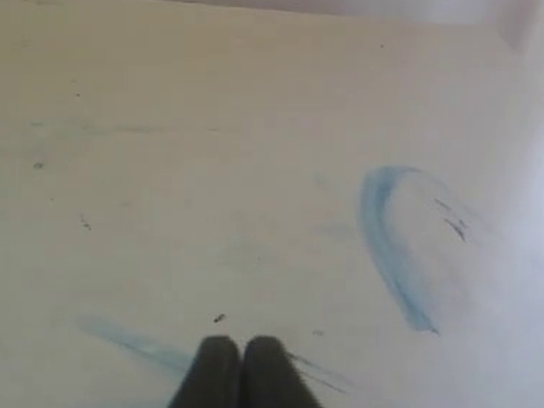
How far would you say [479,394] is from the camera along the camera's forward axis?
34.3cm

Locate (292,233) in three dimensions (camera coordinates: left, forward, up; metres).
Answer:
(-0.012, 0.427, -0.018)

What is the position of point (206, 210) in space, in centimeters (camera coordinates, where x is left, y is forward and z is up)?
(4.0, 43.5, -0.4)

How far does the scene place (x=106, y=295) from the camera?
14.30 inches

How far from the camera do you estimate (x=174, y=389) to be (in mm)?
320

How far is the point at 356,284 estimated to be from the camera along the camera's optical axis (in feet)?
1.299

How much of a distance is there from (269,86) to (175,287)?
26.0cm

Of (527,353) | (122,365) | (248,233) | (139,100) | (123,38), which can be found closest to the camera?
(122,365)

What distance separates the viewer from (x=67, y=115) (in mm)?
509

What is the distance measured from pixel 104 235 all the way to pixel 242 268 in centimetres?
8.1

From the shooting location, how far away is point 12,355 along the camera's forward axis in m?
0.324

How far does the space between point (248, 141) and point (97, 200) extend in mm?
127

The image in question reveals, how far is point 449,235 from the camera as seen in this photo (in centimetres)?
44.5

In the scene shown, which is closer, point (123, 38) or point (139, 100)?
point (139, 100)

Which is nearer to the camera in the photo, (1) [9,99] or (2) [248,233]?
(2) [248,233]

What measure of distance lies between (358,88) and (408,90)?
0.145 feet

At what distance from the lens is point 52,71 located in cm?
56.2

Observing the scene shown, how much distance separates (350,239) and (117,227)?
0.452 ft

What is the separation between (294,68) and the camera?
61.9 centimetres

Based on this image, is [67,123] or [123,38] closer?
[67,123]

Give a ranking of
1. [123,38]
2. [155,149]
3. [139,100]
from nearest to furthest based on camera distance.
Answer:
[155,149] < [139,100] < [123,38]

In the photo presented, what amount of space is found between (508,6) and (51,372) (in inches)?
27.16

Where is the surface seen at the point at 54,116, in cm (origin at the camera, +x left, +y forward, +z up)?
(15.6, 50.5, 6.3)
